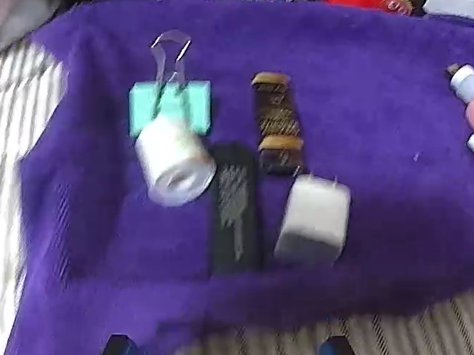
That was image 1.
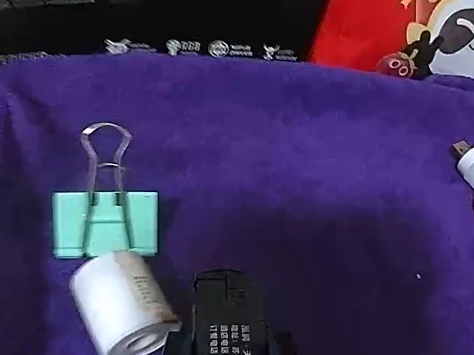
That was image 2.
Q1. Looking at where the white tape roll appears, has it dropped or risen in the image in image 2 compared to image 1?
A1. Dropped

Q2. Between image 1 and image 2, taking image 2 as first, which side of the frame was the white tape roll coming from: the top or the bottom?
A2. The bottom

